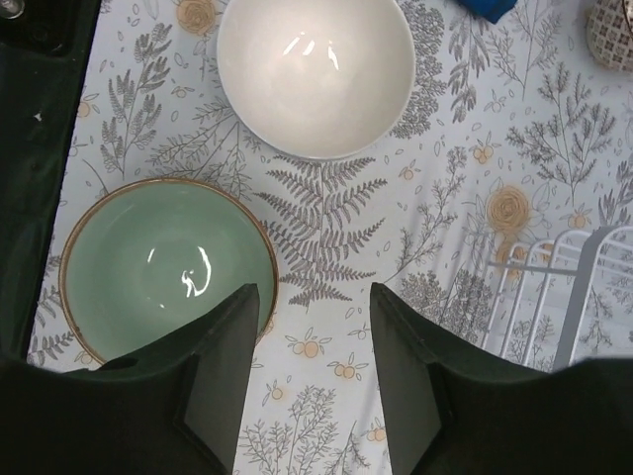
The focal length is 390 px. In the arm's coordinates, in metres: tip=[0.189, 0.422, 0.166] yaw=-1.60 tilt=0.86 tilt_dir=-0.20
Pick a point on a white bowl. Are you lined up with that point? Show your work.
White bowl: at (315, 74)
Going straight down, the gripper lands at: (279, 261)
Offset right in the picture ≈ 0.026 m
Offset up in the picture ≈ 0.138 m
Picture right, in the arm's axes = (cos(yaw), sin(yaw)) = (cos(-1.60), sin(-1.60)) = (-0.029, -1.000)
Picture up, in the arm's axes = (-sin(yaw), cos(yaw)) = (1.000, -0.029)
Move = offset right × picture right + offset up × picture up = 0.026 × (-0.029, -1.000) + 0.138 × (1.000, -0.029) = (0.137, -0.030) m
New position = tip + move = (0.189, 0.422) + (0.137, -0.030) = (0.326, 0.392) m
Distance to move = √(0.137² + (-0.030)²) = 0.140 m
Lined up (within 0.02 m)? 0.140 ≥ 0.02, so no
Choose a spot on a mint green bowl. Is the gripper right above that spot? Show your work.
Mint green bowl: at (163, 266)
Going straight down, the gripper lands at: (279, 261)
Offset right in the picture ≈ -0.081 m
Offset up in the picture ≈ -0.001 m
Picture right, in the arm's axes = (cos(yaw), sin(yaw)) = (cos(-1.60), sin(-1.60)) = (-0.029, -1.000)
Picture up, in the arm's axes = (-sin(yaw), cos(yaw)) = (1.000, -0.029)
Move = offset right × picture right + offset up × picture up = -0.081 × (-0.029, -1.000) + (-0.001) × (1.000, -0.029) = (0.001, 0.081) m
New position = tip + move = (0.189, 0.422) + (0.001, 0.081) = (0.190, 0.503) m
Distance to move = √(0.001² + 0.081²) = 0.081 m
Lined up (within 0.02 m)? 0.081 ≥ 0.02, so no
